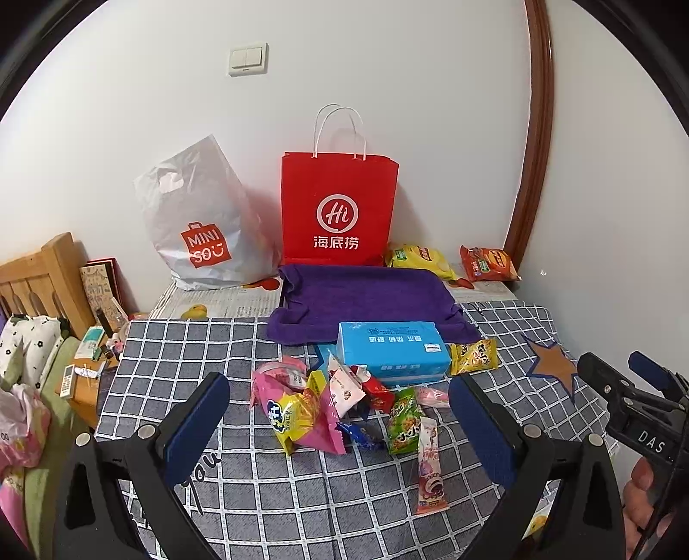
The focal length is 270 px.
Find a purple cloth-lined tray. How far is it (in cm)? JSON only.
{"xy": [366, 302], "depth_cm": 52.9}
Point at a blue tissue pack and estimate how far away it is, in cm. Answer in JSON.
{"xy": [392, 353], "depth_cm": 34.7}
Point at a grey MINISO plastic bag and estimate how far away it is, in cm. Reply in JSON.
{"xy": [203, 224], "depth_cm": 43.5}
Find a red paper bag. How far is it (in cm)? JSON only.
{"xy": [338, 211], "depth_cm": 50.9}
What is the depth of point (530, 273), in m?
0.660
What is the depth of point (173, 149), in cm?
44.9
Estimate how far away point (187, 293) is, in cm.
51.2
